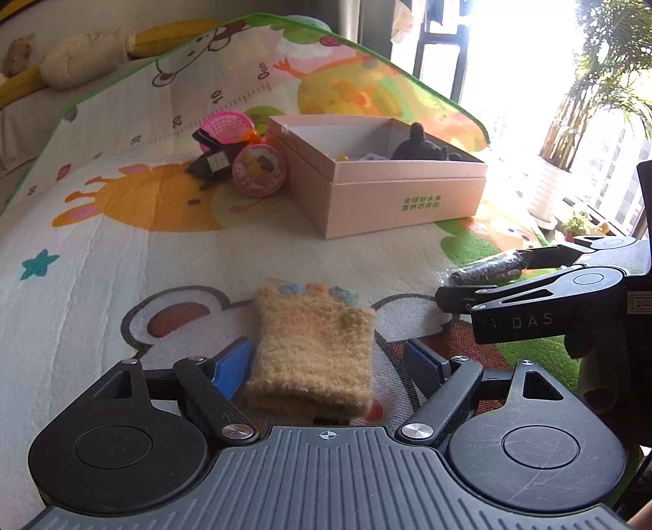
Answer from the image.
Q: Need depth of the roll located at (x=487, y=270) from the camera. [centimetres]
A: Roughly 20.6 centimetres.
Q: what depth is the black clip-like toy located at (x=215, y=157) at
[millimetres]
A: Roughly 361 millimetres.
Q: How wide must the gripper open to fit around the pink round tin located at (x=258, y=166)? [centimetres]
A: Roughly 5.7 centimetres.
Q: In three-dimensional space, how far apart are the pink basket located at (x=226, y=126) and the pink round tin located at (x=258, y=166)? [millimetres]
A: Roughly 157 millimetres.
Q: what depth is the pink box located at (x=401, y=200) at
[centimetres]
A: Roughly 26.4 centimetres.
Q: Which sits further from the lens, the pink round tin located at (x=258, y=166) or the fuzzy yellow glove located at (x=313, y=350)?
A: The pink round tin.
